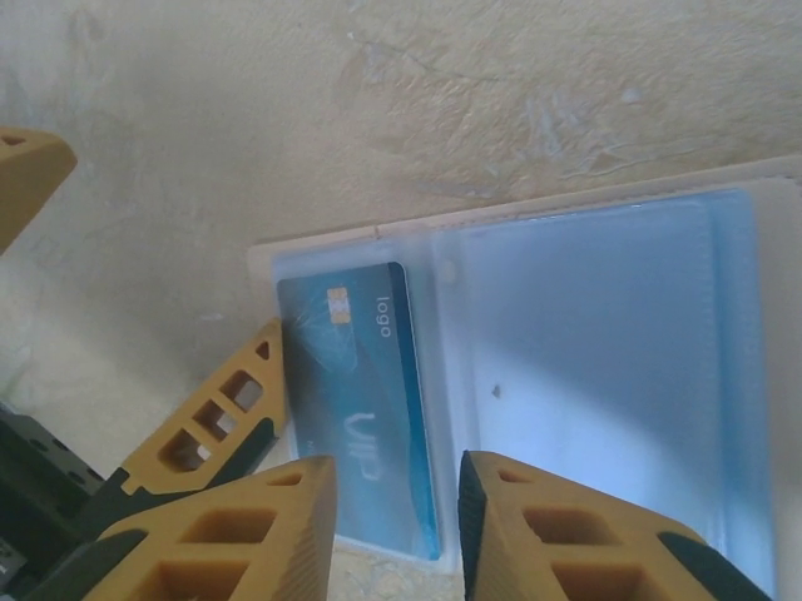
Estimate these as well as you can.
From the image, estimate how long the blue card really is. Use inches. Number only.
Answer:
3.4
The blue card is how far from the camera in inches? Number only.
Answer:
5.9
